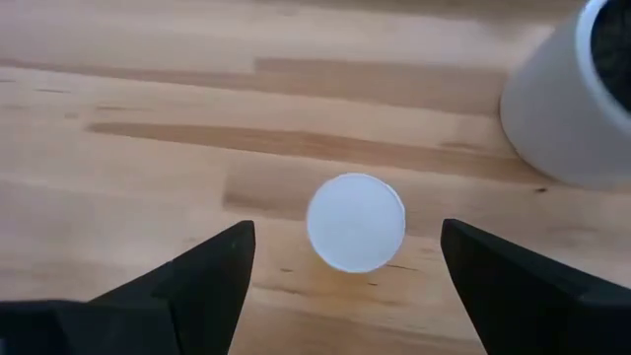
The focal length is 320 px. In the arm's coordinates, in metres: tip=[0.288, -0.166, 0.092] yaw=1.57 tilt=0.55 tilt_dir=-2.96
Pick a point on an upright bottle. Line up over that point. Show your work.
Upright bottle: at (356, 222)
Going straight down, the gripper lands at: (353, 231)
Offset right in the image ≈ 0.001 m
Offset up in the image ≈ 0.004 m
Image right, in the arm's axes = (cos(yaw), sin(yaw)) = (cos(1.57), sin(1.57)) = (0.001, 1.000)
Image up, in the arm's axes = (-sin(yaw), cos(yaw)) = (-1.000, 0.001)
Move = offset right · image right + offset up · image up = 0.001 · (0.001, 1.000) + 0.004 · (-1.000, 0.001) = (-0.004, 0.001) m
New position = tip + move = (0.288, -0.166) + (-0.004, 0.001) = (0.284, -0.165) m
Distance to move = √((-0.004)² + 0.001²) = 0.004 m
Lined up before moving (within 0.02 m)? 0.004 < 0.02, so yes
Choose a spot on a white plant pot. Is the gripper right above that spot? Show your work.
White plant pot: at (578, 99)
Going straight down, the gripper lands at: (353, 231)
Offset right in the image ≈ 0.106 m
Offset up in the image ≈ 0.061 m
Image right, in the arm's axes = (cos(yaw), sin(yaw)) = (cos(1.57), sin(1.57)) = (0.001, 1.000)
Image up, in the arm's axes = (-sin(yaw), cos(yaw)) = (-1.000, 0.001)
Move = offset right · image right + offset up · image up = 0.106 · (0.001, 1.000) + 0.061 · (-1.000, 0.001) = (-0.061, 0.106) m
New position = tip + move = (0.288, -0.166) + (-0.061, 0.106) = (0.227, -0.060) m
Distance to move = √((-0.061)² + 0.106²) = 0.122 m
Lined up (within 0.02 m)? 0.122 ≥ 0.02, so no
